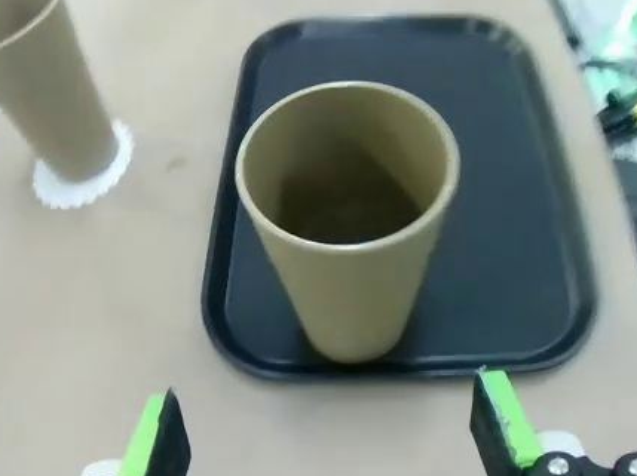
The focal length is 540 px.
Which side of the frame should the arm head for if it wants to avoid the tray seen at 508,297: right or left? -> left
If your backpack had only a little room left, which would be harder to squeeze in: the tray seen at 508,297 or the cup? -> the tray
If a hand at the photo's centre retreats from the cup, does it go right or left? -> right
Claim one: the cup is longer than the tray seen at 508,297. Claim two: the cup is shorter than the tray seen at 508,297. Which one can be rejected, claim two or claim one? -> claim one
